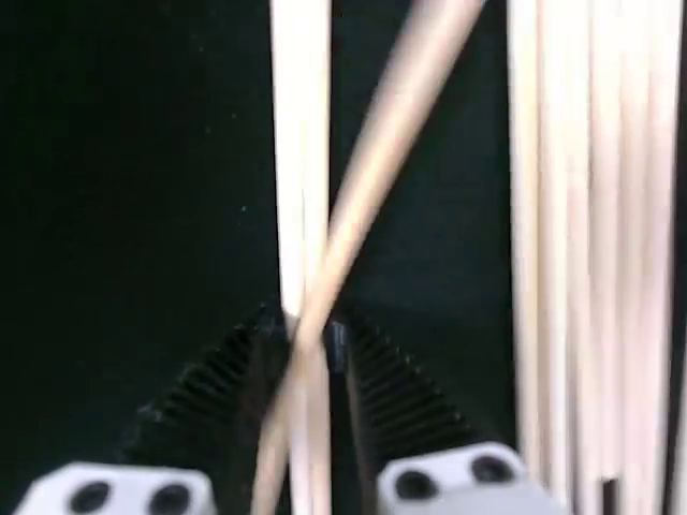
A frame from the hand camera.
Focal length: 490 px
Taking depth into account, the slanted pale wooden chopstick at column 370, row 172 and the surface at column 584, row 71 are 4.7cm apart.
Taking depth into account, the surface at column 120, row 395 and the surface at column 88, row 341 are 1.7cm apart.
Taking depth into account, the surface at column 602, row 350 and the surface at column 439, row 427 are 5.9cm apart.
